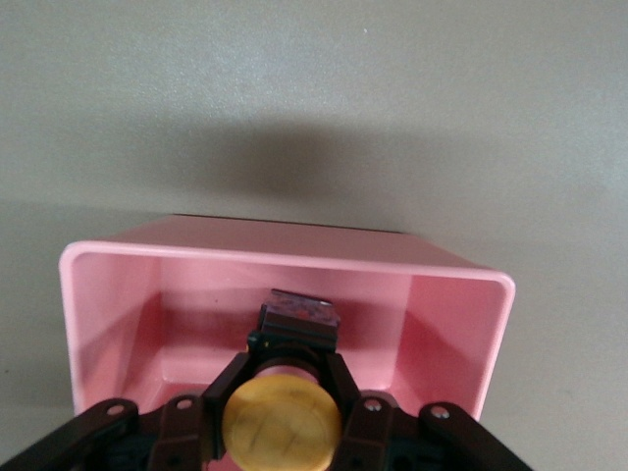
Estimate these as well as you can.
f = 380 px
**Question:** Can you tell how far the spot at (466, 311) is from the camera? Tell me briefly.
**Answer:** Measured from the camera, the spot at (466, 311) is 0.152 metres away.

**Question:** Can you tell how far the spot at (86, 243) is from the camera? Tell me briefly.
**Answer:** Measured from the camera, the spot at (86, 243) is 0.111 metres away.

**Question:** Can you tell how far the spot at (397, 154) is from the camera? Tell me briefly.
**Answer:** Measured from the camera, the spot at (397, 154) is 0.185 metres away.

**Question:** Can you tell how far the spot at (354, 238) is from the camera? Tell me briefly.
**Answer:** Measured from the camera, the spot at (354, 238) is 0.166 metres away.

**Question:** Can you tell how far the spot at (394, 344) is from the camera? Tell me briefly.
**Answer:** Measured from the camera, the spot at (394, 344) is 0.212 metres away.

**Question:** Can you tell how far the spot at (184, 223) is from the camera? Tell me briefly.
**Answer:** Measured from the camera, the spot at (184, 223) is 0.163 metres away.

